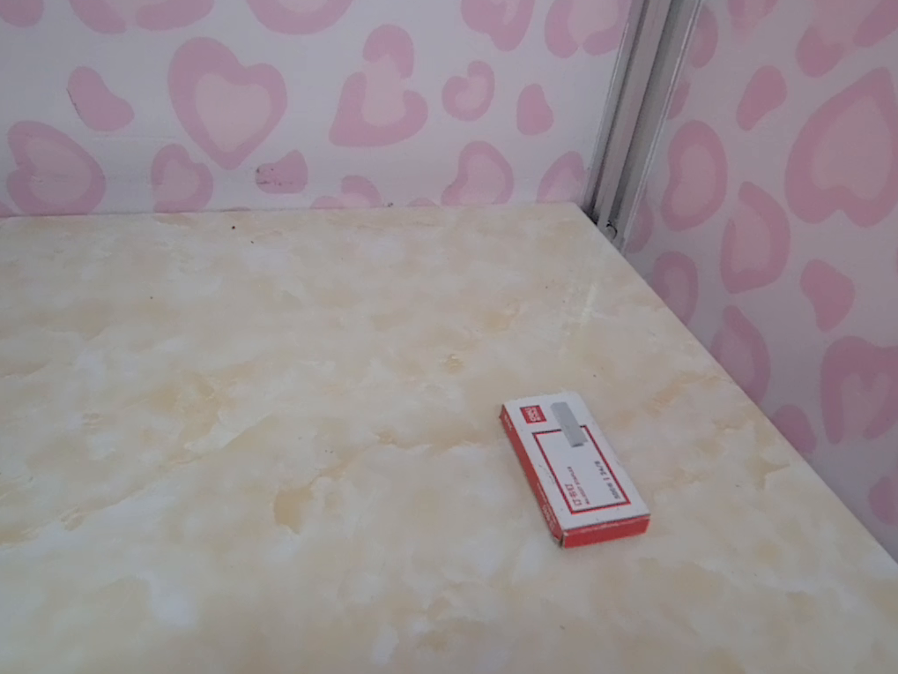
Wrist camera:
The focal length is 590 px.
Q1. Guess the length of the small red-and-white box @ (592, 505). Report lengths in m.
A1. approx. 0.070 m

